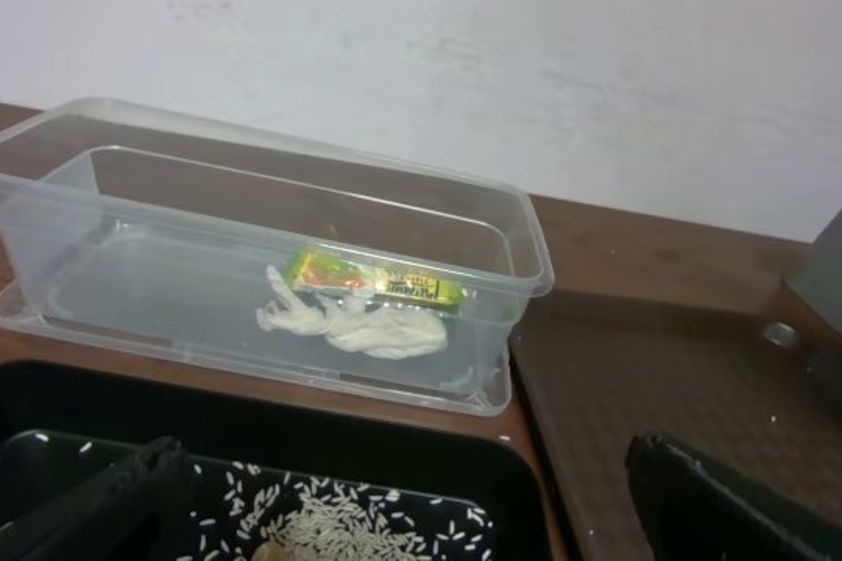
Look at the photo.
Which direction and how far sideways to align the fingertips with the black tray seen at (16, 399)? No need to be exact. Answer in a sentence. I need to move sideways to line up with the black tray, and the move is 18 centimeters left.
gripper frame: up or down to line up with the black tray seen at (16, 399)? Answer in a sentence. For pointing at the black tray seen at (16, 399), the required vertical shift in the end effector's frame is down.
